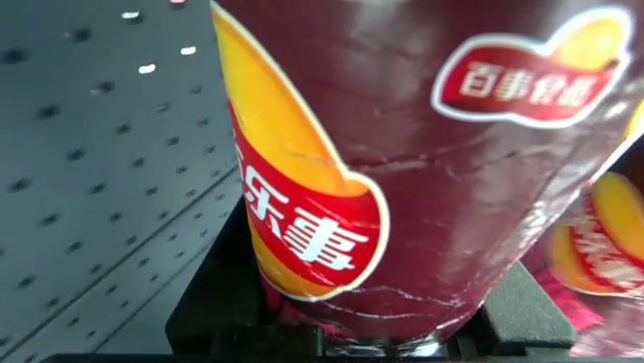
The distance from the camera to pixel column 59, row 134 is 5.8 inches.
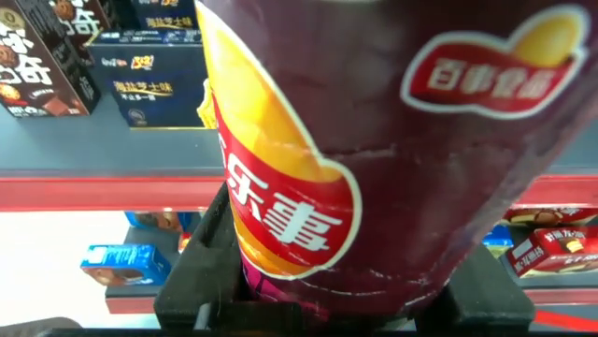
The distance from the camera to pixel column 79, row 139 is 14.0 inches.
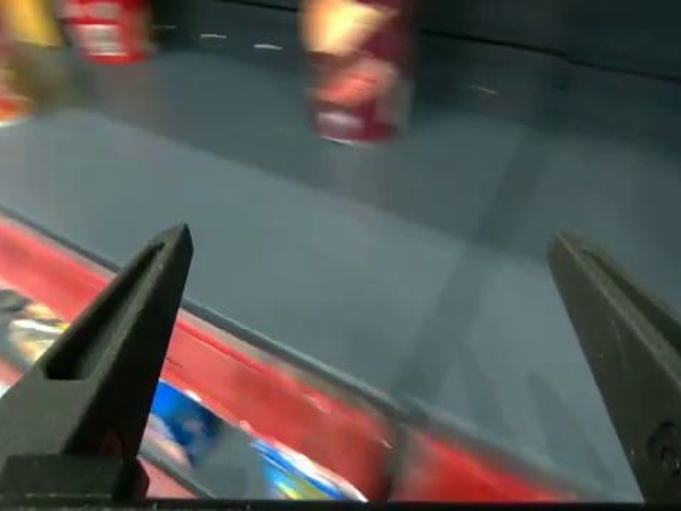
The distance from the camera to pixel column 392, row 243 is 10.8 inches.
